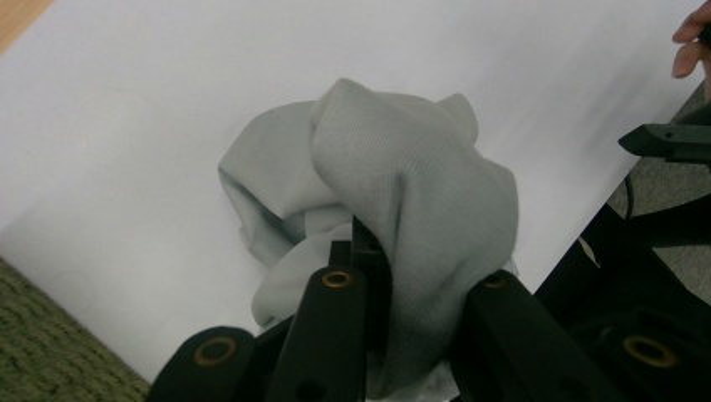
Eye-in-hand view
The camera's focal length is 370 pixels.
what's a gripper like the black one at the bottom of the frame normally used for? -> grasping and moving objects
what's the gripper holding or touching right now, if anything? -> a crumpled grey cloth
Tell me if the grey cloth at pixel (403, 186) is nearer to the camera than 100 millimeters. -> yes
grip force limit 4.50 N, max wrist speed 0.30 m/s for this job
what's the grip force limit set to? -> The grip force limit is 4.50 N.
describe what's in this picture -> A black gripper is at a crumpled grey cloth on a white surface, with part of a hand at the right edge and green textured material at the lower left.
